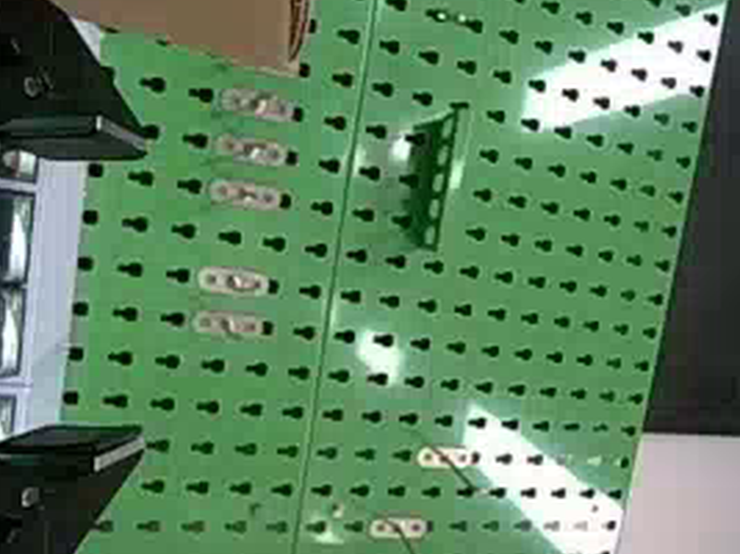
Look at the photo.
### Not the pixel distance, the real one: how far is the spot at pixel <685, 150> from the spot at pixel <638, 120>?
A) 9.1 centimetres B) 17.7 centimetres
A)

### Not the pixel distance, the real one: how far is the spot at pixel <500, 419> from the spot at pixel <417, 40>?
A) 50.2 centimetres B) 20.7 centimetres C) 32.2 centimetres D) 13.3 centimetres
A)

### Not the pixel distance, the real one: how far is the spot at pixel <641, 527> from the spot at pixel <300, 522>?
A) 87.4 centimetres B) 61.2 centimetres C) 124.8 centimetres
C)

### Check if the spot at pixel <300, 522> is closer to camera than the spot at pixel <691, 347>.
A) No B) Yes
B)

